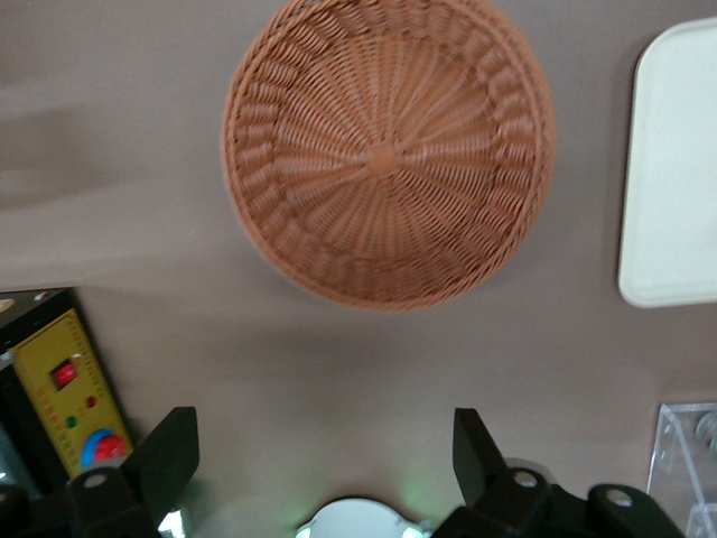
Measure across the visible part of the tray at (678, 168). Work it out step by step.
Actual size ≈ 26.9 cm
Edge pixels: (667, 30), (667, 305)
Apparent size = 305 − 30 = 275 px
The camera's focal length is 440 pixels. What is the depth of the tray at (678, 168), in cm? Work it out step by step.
Distance from the camera = focal length × actual size / apparent size = 440 × 26.9 / 275 = 43.0 cm
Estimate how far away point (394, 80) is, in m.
0.395
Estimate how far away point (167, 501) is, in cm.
12.6
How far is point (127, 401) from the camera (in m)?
0.591
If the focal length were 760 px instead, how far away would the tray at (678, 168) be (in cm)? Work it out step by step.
Distance from the camera = focal length × actual size / apparent size = 760 × 26.9 / 275 = 74.3 cm
